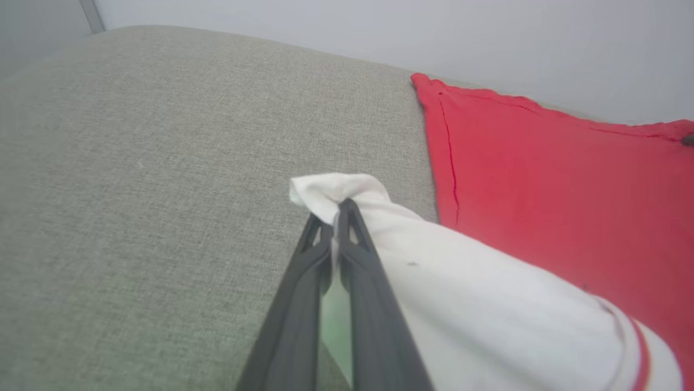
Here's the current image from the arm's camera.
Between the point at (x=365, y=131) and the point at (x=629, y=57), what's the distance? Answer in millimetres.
561 millimetres
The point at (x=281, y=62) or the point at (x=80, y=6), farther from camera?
the point at (x=80, y=6)
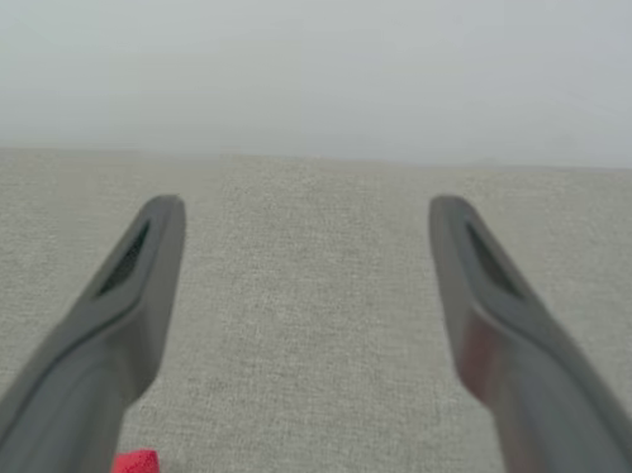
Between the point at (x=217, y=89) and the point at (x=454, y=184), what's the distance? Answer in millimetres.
300 millimetres
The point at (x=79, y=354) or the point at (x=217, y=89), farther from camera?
the point at (x=217, y=89)
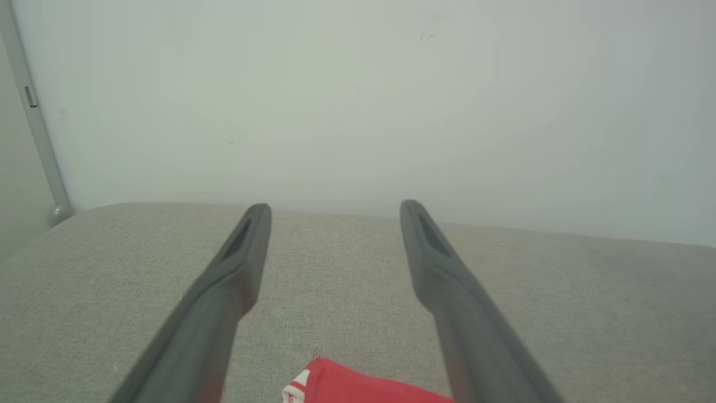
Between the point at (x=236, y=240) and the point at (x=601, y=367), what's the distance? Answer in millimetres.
337 millimetres
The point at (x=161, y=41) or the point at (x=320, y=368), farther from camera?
the point at (x=161, y=41)
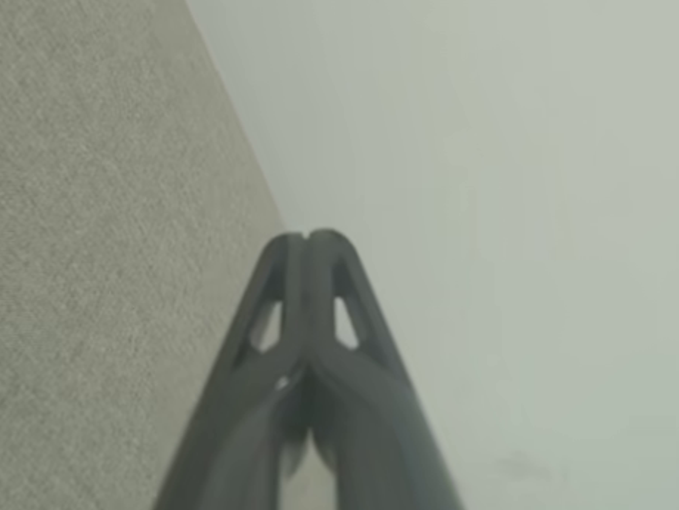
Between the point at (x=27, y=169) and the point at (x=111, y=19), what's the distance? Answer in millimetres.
100 millimetres
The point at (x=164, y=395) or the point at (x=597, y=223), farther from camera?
the point at (x=597, y=223)
